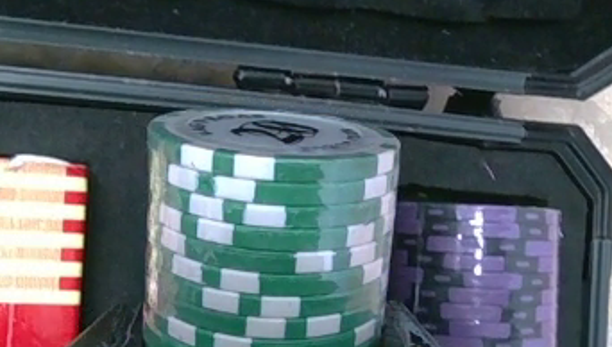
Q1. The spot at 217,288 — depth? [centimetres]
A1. ~10.7 centimetres

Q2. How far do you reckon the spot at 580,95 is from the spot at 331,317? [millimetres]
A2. ~99 millimetres

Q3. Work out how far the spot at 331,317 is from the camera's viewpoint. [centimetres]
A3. ~11.0 centimetres

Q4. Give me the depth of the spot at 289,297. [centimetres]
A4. ~10.7 centimetres

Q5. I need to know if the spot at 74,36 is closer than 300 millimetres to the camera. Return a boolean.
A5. true

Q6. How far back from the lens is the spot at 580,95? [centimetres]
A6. ~17.9 centimetres

